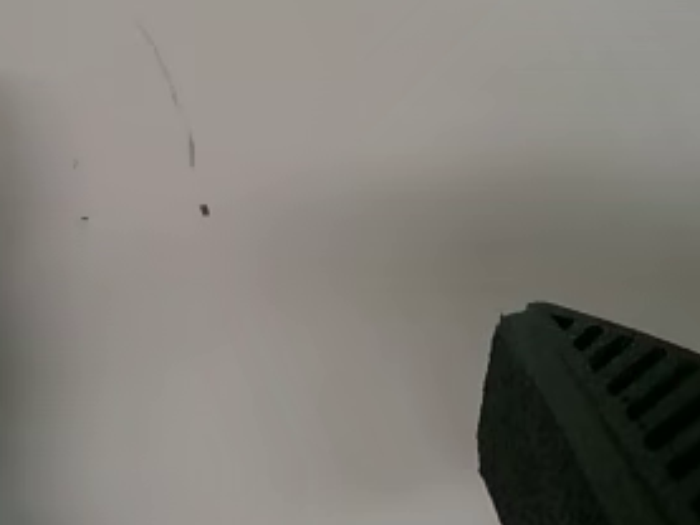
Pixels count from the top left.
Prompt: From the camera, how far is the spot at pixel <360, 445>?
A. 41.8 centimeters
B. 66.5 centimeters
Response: A

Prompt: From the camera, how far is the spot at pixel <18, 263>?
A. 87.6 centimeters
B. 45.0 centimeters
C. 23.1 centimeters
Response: B

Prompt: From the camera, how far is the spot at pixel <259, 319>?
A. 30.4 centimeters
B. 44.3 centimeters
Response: B

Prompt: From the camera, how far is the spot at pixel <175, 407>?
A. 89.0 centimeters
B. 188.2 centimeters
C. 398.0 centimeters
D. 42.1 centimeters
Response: D

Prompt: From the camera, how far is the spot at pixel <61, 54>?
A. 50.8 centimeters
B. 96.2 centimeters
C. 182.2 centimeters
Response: A

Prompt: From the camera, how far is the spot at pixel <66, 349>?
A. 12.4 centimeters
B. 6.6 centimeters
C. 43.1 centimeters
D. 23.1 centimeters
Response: C

